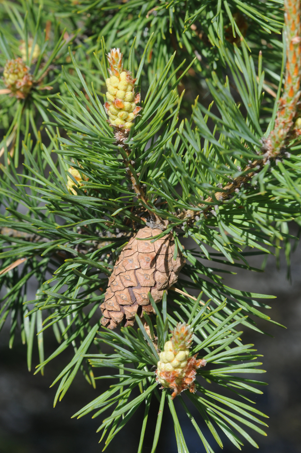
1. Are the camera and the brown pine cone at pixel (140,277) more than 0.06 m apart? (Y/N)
Y
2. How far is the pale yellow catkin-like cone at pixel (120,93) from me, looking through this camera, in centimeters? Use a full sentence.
The pale yellow catkin-like cone at pixel (120,93) has a depth from the camera of 13.3 cm.
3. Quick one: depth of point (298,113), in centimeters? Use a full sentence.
From where the picture was taken, point (298,113) is about 12.3 cm away.
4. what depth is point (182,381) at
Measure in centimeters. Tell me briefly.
Point (182,381) sits 14.1 cm from the camera.
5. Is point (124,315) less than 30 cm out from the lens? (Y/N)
Y
